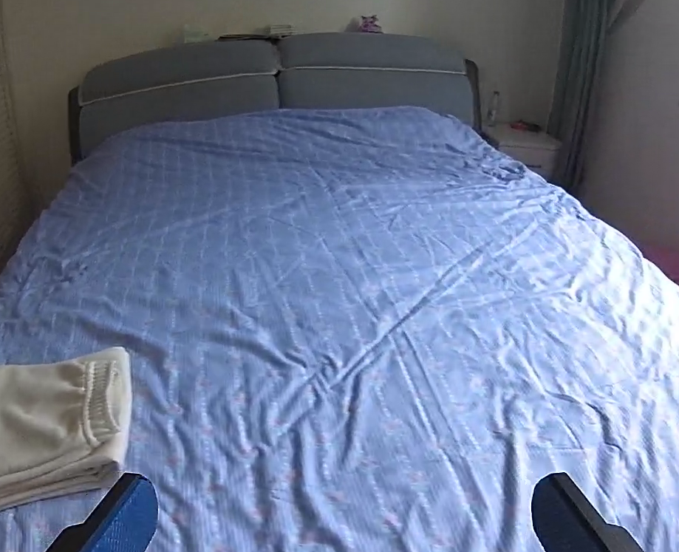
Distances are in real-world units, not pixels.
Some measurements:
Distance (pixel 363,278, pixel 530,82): 84.4 in
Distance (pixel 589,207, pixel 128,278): 90.8 in
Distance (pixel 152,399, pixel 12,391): 9.7 in
